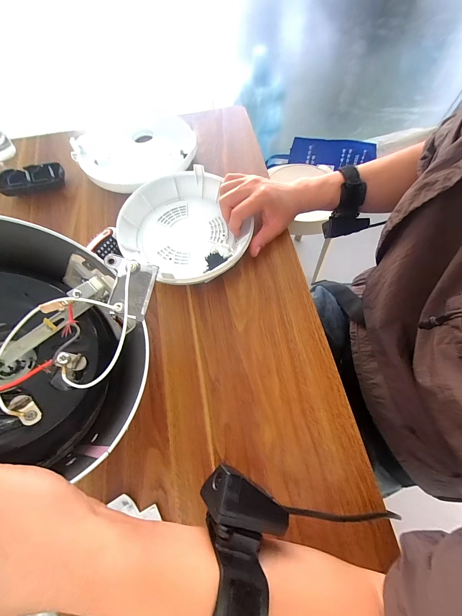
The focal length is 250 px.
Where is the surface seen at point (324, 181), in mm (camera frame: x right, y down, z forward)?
(145, -195, 385)

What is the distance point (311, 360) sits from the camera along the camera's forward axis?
32.7cm

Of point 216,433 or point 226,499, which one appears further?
point 216,433

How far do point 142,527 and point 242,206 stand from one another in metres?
0.35

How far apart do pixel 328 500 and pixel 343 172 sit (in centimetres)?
43.6

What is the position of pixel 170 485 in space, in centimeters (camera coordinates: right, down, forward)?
(-6.8, 19.8, 27.8)

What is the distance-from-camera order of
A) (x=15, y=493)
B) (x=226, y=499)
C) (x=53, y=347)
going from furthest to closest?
1. (x=53, y=347)
2. (x=226, y=499)
3. (x=15, y=493)

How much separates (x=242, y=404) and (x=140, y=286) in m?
0.19

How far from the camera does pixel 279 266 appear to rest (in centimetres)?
38.1

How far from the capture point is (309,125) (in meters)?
1.29

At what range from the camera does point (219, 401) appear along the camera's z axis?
0.31 m

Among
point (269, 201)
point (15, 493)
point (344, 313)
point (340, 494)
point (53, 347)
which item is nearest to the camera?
point (15, 493)

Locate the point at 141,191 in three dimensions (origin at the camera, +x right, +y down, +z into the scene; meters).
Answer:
(-0.148, -0.193, 0.411)

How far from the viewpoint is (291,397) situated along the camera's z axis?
1.018ft

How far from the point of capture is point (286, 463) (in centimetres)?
28.3

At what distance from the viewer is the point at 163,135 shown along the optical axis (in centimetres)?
50.4

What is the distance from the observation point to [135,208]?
1.343 ft

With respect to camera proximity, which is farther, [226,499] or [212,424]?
[212,424]

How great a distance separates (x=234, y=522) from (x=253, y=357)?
7.02 inches

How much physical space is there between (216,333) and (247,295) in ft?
0.25

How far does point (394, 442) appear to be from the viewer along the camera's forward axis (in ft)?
1.17

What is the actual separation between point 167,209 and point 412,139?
1.53 meters

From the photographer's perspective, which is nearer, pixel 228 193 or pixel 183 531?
pixel 183 531
